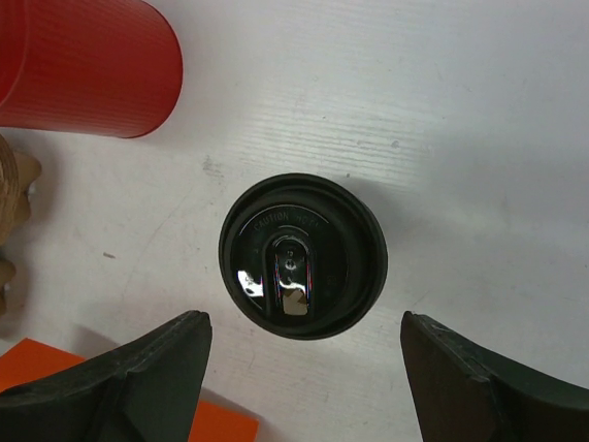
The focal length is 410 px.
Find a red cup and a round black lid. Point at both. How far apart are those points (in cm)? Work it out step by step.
Red cup: pixel (75, 66), depth: about 22.3 cm
Round black lid: pixel (302, 247), depth: about 20.0 cm
Gap in the image plane: about 16.1 cm
Depth gap = 22.3 - 20.0 = 2.3 cm
Straight-line distance = sqrt(gap in the image plane^2 + depth gap^2) = sqrt(16.1^2 + 2.3^2) = 16.3 cm
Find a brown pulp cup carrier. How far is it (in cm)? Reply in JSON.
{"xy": [6, 170], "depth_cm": 31.0}
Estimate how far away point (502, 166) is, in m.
0.265
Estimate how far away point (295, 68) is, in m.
0.289
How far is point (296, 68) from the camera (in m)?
0.289
